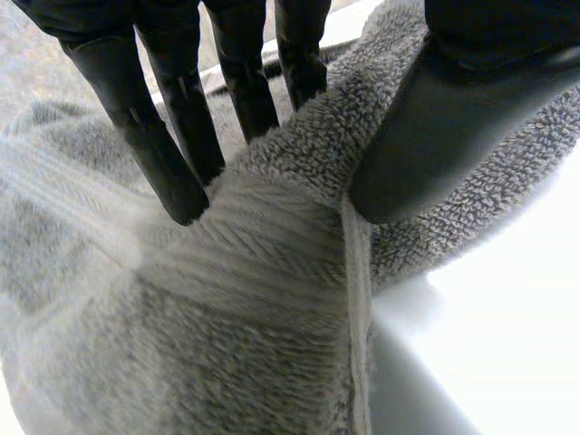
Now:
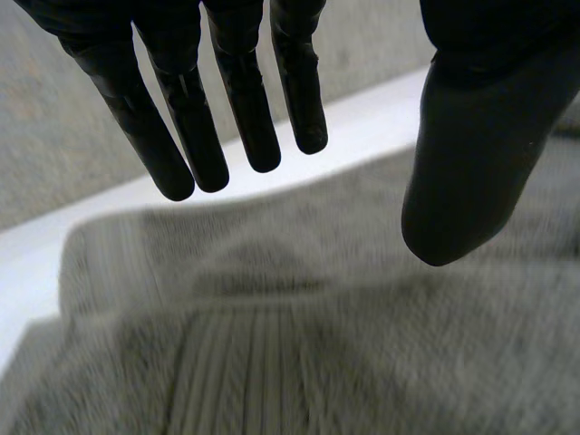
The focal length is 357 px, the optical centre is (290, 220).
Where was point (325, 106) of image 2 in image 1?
hidden
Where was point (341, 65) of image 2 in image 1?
out of view
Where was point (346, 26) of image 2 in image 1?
out of view
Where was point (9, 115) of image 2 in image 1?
out of view
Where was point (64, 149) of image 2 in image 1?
[35, 87]
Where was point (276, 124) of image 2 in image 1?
hidden
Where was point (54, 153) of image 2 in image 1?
[26, 91]
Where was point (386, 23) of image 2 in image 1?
out of view
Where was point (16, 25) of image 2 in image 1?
out of view
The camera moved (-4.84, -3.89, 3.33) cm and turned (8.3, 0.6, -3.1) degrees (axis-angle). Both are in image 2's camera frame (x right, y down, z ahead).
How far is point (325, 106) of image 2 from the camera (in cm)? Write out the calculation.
In image 1: hidden, so can't triangulate
Depth by eye ~ 67.6 cm
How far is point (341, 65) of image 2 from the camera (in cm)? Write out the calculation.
In image 1: out of view, so can't triangulate
Depth by eye ~ 66.9 cm
